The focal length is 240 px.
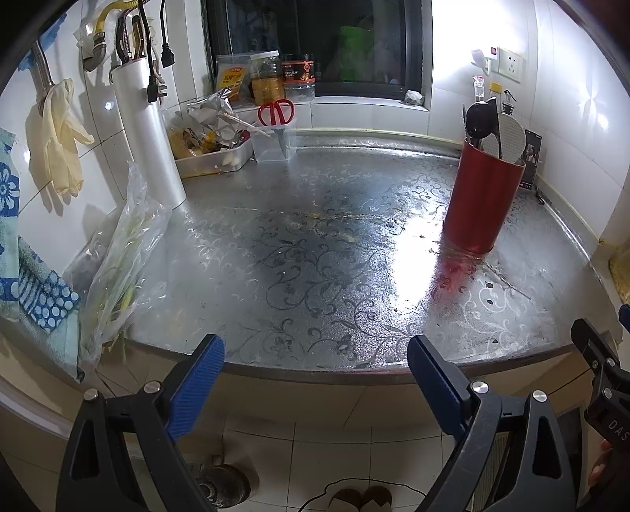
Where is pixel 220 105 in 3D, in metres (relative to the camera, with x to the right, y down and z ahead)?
(-0.186, -0.327, 0.373)

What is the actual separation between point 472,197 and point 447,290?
0.121m

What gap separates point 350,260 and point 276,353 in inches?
5.48

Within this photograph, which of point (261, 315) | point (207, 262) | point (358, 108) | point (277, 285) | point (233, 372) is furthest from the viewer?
point (358, 108)

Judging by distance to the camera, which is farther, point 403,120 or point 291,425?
point 291,425

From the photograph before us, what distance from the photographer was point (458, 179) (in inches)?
10.11

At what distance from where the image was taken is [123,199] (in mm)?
353

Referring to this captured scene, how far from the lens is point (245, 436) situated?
0.779m

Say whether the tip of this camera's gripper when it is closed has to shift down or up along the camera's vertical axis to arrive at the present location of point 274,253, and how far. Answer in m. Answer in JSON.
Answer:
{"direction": "up", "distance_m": 0.055}

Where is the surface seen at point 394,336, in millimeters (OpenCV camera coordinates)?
(76, 63, 214)

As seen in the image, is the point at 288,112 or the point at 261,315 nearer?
the point at 261,315

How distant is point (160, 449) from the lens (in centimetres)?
4.0

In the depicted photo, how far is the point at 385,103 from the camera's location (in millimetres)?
483

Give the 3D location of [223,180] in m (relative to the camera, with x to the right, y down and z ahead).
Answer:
(-0.195, -0.192, 0.468)

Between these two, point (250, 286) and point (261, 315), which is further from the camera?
point (250, 286)

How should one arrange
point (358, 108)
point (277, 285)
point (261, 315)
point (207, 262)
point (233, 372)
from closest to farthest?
point (233, 372)
point (261, 315)
point (277, 285)
point (207, 262)
point (358, 108)

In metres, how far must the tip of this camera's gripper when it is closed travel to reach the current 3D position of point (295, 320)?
0.105

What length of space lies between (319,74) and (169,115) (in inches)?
16.75

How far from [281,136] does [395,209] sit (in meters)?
0.295

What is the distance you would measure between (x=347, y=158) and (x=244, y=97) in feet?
1.075

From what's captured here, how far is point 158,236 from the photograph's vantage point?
0.993 feet

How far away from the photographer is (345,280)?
0.869 feet

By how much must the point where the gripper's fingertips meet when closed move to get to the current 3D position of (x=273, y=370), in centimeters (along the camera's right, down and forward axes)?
(-3.6, 5.5, 7.0)

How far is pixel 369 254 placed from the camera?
290 mm

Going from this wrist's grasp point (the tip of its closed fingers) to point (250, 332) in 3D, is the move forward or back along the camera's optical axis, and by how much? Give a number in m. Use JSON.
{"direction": "forward", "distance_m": 0.095}

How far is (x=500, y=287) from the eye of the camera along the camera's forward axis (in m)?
0.240

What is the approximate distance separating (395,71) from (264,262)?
2.126ft
